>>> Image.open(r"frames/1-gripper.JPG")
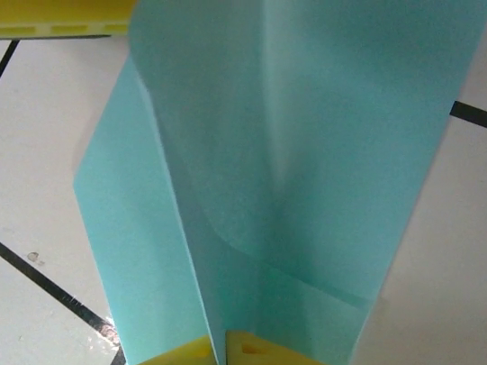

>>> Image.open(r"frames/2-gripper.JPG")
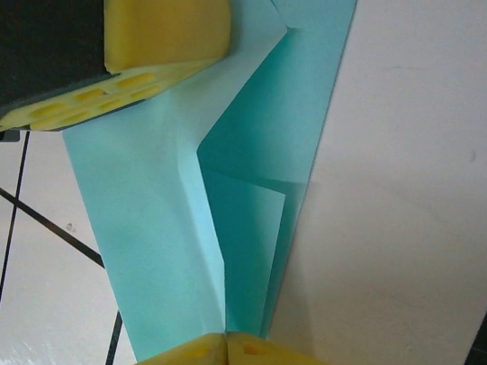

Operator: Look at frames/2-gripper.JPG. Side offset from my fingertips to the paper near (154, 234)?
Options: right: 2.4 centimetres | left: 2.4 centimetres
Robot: left: 2.4 centimetres
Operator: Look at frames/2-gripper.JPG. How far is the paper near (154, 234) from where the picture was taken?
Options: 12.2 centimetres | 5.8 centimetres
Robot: 12.2 centimetres
